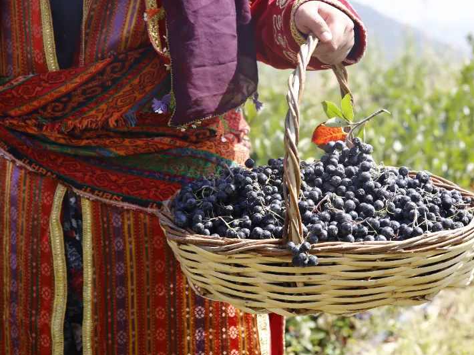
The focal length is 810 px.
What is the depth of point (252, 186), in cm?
117.0
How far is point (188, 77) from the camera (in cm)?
118.5
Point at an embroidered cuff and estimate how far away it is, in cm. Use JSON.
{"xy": [338, 4], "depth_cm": 122.7}
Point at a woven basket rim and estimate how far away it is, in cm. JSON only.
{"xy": [337, 245], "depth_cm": 103.5}
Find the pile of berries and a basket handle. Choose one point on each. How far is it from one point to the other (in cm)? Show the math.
Pile of berries: pixel (322, 201), depth ≈ 114.3 cm
Basket handle: pixel (293, 135), depth ≈ 107.0 cm
Offset in the image plane ≈ 9.9 cm
Depth offset = 114.3 − 107.0 = 7.3 cm
Total distance = √(offset in the image plane² + depth offset²) = √(9.9² + 7.3²) = 12.3 cm
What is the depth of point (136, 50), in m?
1.263
